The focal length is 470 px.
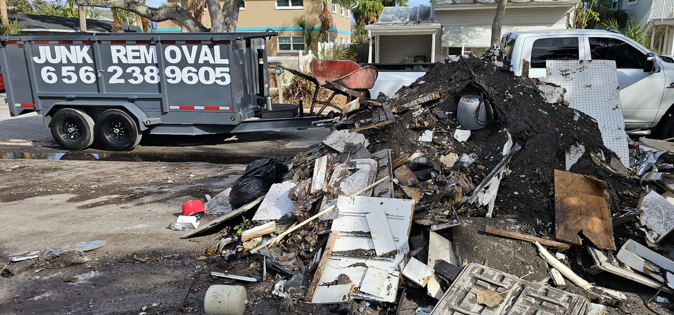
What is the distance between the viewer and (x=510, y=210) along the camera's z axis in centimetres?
495

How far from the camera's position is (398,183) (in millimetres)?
5394

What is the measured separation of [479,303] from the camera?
12.8 ft

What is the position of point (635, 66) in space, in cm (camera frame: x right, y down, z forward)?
(539, -164, 829)

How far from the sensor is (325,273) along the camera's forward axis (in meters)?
4.41

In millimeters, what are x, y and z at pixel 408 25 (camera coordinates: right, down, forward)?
(3024, -5548, 19711)

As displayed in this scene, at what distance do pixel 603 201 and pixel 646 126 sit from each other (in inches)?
193

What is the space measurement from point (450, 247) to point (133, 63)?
317 inches

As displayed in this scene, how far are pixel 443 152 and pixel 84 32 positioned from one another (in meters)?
8.24

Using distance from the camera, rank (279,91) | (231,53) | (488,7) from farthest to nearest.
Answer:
(488,7), (279,91), (231,53)

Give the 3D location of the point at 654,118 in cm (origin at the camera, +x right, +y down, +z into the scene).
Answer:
(584, -72, 841)

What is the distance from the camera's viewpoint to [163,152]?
33.9ft

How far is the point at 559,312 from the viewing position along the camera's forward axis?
373 cm

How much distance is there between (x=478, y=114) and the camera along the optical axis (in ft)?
20.2

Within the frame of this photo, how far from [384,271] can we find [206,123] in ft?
22.2

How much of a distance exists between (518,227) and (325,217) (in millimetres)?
1985

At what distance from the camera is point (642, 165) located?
598cm

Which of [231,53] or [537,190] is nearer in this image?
[537,190]

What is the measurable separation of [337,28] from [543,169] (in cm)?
2733

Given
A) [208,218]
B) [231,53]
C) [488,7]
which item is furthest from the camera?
[488,7]

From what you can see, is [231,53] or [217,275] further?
[231,53]

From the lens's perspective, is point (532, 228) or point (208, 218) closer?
point (532, 228)

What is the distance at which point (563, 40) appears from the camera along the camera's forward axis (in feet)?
27.2
